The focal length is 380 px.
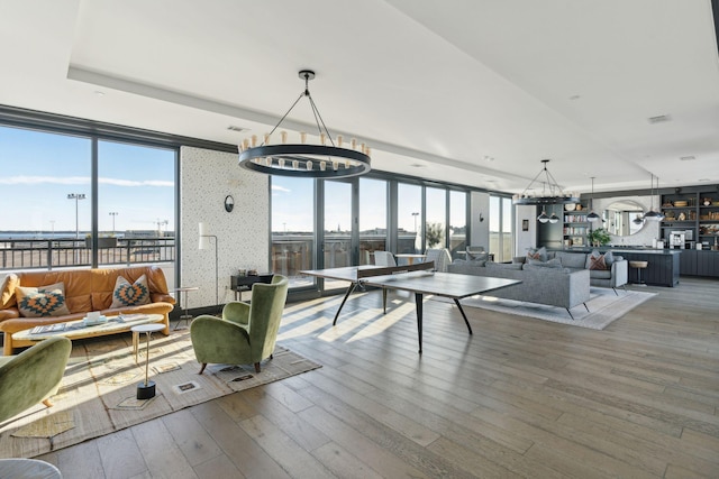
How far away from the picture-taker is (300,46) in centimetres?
310

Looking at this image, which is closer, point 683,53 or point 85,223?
point 683,53

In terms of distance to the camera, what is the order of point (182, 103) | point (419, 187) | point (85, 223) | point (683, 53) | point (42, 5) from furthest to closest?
point (419, 187) → point (85, 223) → point (182, 103) → point (683, 53) → point (42, 5)

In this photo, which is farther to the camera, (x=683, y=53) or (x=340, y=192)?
(x=340, y=192)

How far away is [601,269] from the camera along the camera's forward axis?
8109 mm

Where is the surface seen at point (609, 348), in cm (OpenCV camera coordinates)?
(284, 124, 427)

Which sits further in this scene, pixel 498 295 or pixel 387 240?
pixel 387 240

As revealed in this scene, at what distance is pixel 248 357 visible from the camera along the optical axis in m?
3.48

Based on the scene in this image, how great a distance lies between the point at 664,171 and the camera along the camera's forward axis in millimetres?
8016

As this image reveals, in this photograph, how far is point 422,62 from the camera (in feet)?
11.1

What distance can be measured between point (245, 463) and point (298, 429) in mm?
444

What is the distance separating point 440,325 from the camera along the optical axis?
5.19 metres

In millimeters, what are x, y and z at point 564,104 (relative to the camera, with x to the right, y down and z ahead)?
(2190, -1440, 4012)

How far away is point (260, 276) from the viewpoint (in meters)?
6.17

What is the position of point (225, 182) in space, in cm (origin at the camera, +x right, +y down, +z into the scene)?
(-218, -93, 609)

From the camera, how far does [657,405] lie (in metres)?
2.87

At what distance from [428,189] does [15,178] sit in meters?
8.01

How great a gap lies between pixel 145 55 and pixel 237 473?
3399mm

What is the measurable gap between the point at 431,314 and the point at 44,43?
535cm

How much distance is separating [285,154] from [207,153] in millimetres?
3203

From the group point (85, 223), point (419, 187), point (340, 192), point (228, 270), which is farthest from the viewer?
point (419, 187)

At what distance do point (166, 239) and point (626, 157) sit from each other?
826cm

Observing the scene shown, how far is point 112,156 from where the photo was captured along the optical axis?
5781 millimetres
